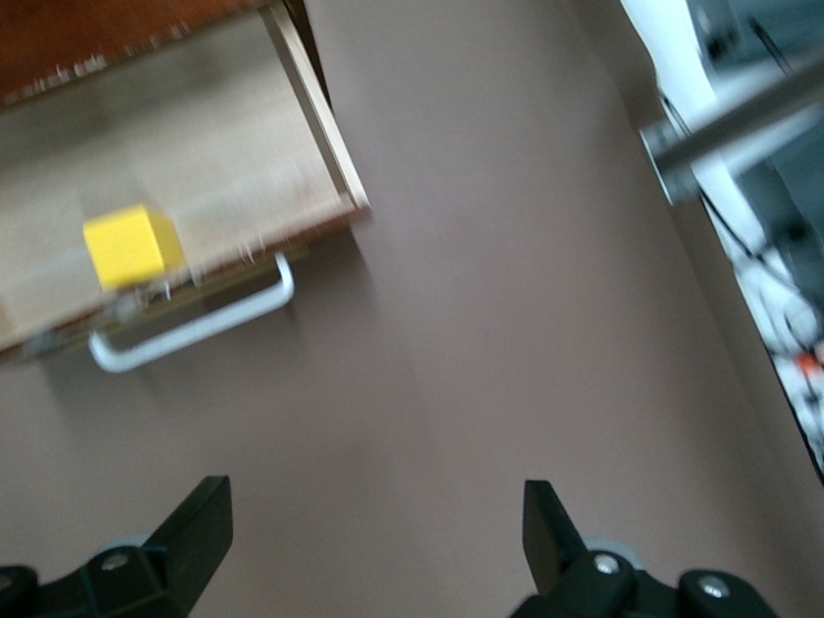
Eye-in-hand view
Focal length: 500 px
tool tip to the handle, distance please Answer: Approx. 0.305 m
tool tip to the yellow block, distance please Answer: Approx. 0.291 m
